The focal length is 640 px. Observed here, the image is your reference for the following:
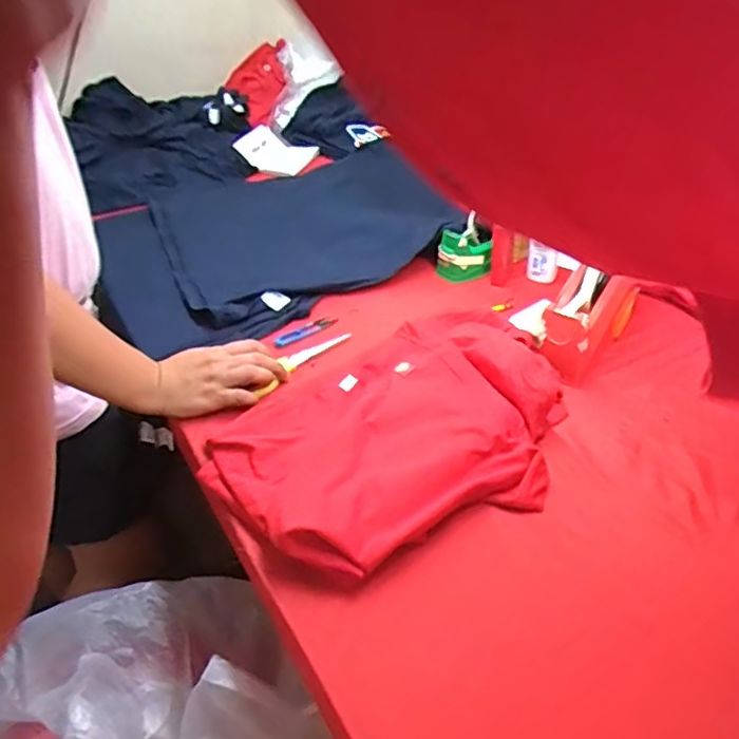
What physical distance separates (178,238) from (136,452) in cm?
40.5

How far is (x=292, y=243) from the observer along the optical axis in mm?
1185

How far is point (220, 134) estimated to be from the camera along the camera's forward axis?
144.9 cm

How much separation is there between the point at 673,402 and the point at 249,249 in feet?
2.449

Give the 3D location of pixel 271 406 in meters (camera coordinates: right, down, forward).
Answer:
(-0.115, 0.044, 0.753)

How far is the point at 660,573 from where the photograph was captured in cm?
58.8

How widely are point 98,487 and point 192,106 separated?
1.082 meters

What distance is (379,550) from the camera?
592mm

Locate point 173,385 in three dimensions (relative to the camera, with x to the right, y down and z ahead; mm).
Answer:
(-232, 19, 758)

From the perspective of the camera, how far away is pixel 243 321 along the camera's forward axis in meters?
0.933

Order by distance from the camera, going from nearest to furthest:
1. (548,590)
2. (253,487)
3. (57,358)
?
(548,590)
(253,487)
(57,358)

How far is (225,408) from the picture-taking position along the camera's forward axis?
763 millimetres

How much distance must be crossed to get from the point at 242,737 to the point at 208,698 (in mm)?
49

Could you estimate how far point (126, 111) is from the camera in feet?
4.864

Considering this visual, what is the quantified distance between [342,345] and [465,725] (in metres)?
0.497

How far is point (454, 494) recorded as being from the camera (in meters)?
0.631

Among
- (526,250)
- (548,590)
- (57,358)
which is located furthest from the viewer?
(526,250)

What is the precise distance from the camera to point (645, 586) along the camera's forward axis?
1.904 feet

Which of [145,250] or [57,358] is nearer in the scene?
[57,358]

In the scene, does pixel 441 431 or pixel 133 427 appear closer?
pixel 441 431

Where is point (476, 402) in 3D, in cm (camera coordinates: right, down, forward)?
(11.8, 3.7, 70.7)

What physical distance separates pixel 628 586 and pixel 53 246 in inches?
27.76
